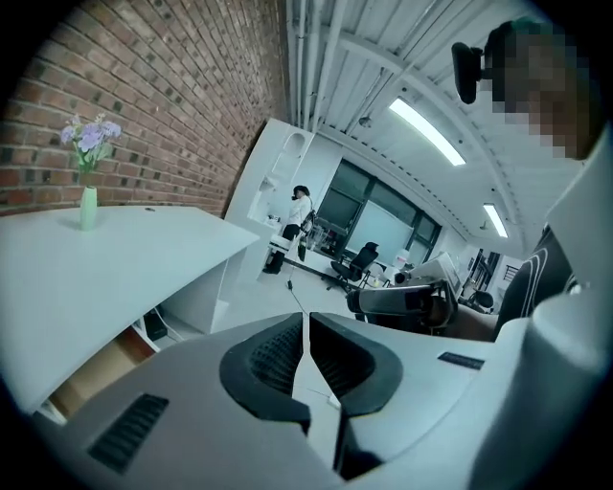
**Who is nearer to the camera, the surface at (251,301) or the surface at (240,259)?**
The surface at (240,259)

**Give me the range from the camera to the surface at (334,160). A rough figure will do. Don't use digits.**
Two hundred eighty-five centimetres

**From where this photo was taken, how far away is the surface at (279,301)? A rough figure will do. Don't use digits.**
One hundred seventy-one centimetres

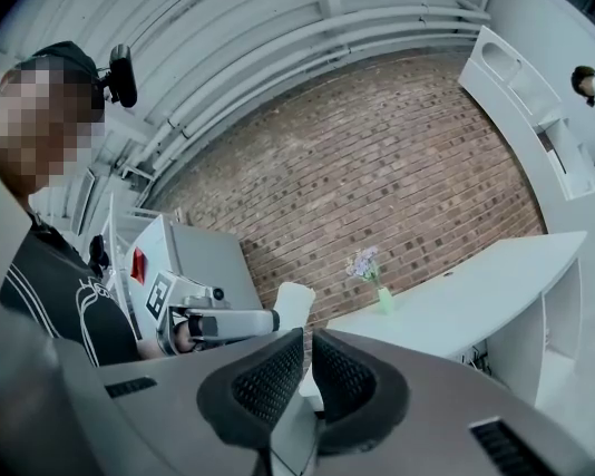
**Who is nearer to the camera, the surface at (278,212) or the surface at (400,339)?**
The surface at (400,339)

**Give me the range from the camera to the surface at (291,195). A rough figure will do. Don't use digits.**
One hundred sixteen centimetres

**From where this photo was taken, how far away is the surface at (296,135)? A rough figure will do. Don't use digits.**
One hundred nineteen centimetres

